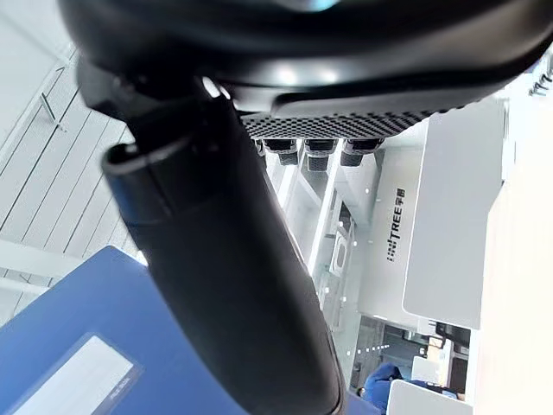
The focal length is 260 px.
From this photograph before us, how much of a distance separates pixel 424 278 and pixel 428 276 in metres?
0.016

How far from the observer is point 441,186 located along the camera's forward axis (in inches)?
43.58

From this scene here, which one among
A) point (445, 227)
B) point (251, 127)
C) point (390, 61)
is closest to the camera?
point (390, 61)

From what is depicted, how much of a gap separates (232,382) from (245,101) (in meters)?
0.096

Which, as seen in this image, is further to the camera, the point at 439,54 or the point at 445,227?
the point at 445,227

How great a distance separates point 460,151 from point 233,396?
1320 millimetres

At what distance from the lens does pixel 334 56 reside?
4.1 cm

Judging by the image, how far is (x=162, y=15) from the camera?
36 mm

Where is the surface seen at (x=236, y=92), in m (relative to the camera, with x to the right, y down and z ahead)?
(-0.011, -0.027, 0.061)

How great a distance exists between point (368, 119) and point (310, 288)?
0.061m

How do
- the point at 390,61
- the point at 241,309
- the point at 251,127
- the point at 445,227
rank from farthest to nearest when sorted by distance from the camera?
the point at 445,227
the point at 251,127
the point at 241,309
the point at 390,61

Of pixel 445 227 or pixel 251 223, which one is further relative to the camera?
pixel 445 227

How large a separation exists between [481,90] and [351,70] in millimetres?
35

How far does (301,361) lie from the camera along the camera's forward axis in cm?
8.0

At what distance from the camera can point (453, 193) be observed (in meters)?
1.076

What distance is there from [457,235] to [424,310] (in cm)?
31.6

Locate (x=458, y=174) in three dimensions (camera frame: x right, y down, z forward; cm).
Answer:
(73.0, -14.4, 109.5)

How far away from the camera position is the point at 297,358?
79 mm

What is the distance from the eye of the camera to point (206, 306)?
2.57 inches

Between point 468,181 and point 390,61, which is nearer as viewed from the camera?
point 390,61

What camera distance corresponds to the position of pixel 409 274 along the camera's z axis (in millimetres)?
1044

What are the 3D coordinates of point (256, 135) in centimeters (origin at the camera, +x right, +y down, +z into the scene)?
(-1.0, -2.8, 9.8)

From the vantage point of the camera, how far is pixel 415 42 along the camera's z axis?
4.1 centimetres
